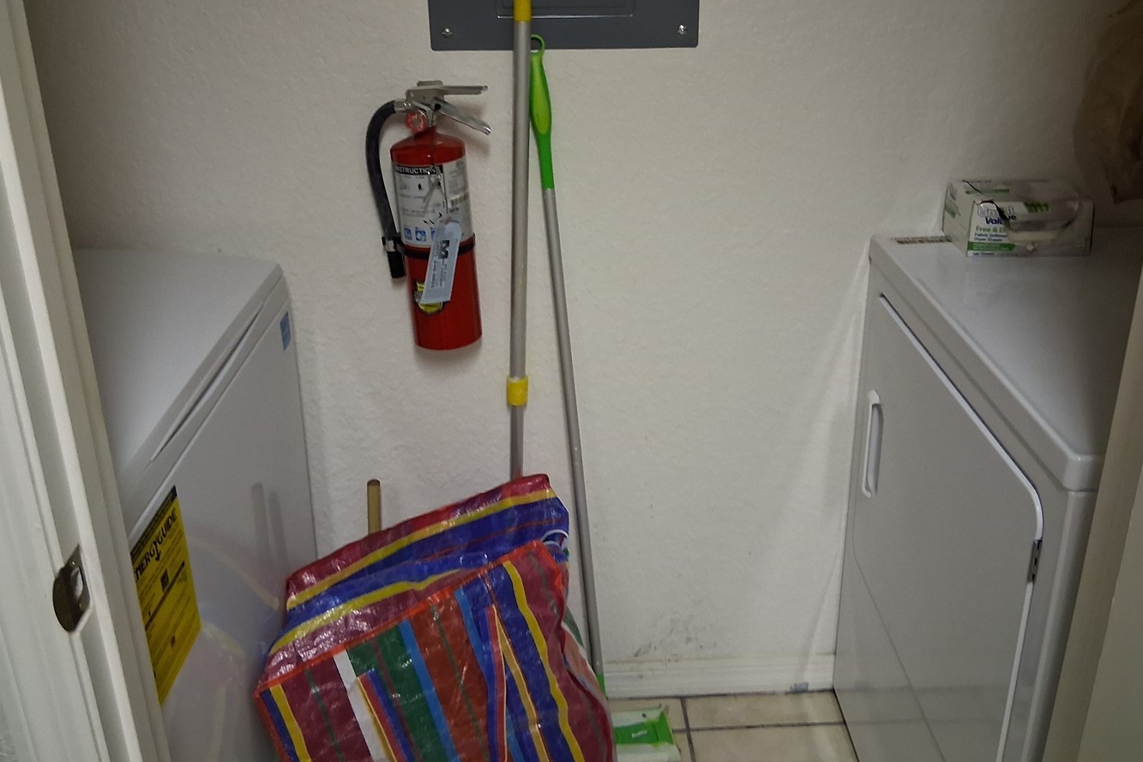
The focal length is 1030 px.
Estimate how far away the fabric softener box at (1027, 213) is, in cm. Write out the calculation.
Opposite edges: (942, 218), (1093, 218)
Real size ≈ 23.2 cm
Apparent size = 1093 - 942 = 151 px
Depth = focal length × real size / apparent size = 1030 × 23.2 / 151 = 158.3 cm
